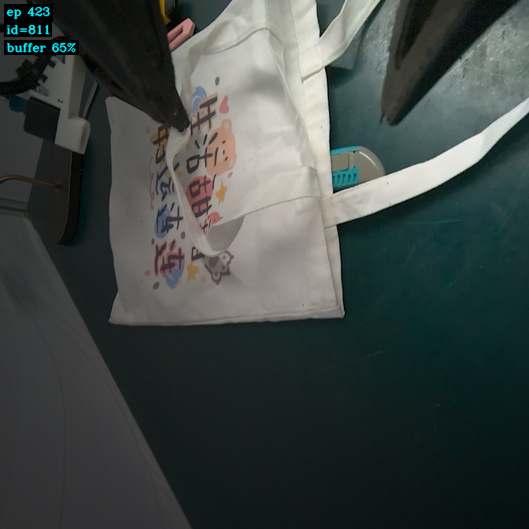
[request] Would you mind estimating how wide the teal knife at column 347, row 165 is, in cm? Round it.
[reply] approximately 4 centimetres
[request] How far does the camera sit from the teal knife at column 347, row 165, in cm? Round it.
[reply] approximately 26 centimetres
